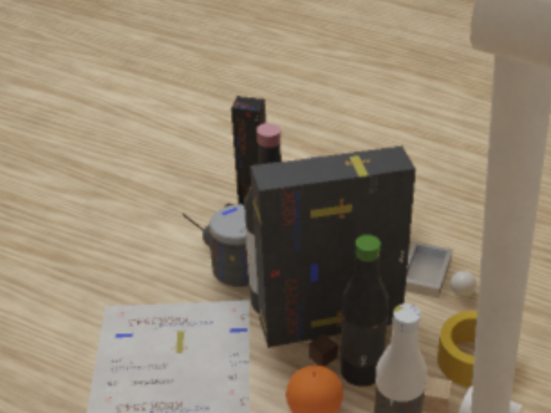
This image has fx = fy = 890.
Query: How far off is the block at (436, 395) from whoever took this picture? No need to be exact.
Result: 113 cm
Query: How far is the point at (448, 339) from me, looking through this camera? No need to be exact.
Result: 119 cm
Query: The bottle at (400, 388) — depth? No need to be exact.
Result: 101 cm
